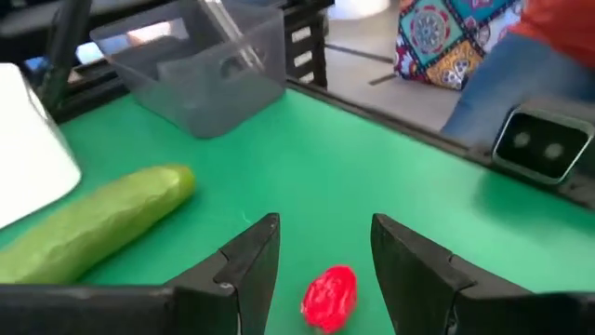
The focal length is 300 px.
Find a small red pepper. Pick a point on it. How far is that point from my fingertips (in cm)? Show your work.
Where the fingertips would meet: at (328, 223), depth ≈ 11.0 cm
Small red pepper: at (329, 296), depth ≈ 14.6 cm
Ahead = object depth - fingertip depth = 14.6 - 11.0 = 3.6 cm
Right of the fingertips ≈ 0.4 cm
Down from the fingertips ≈ 4.2 cm
Straight-line distance = sqrt(ahead^2 + right^2 + down^2) = sqrt(3.6^2 + 0.4^2 + 4.2^2) = 5.5 cm
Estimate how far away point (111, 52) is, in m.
0.342
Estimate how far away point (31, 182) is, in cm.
23.3
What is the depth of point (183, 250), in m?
0.201
